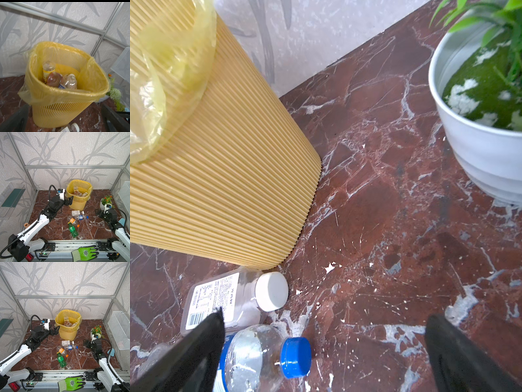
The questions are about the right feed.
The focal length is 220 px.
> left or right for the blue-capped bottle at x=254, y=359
left
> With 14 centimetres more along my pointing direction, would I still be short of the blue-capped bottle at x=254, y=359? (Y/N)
N
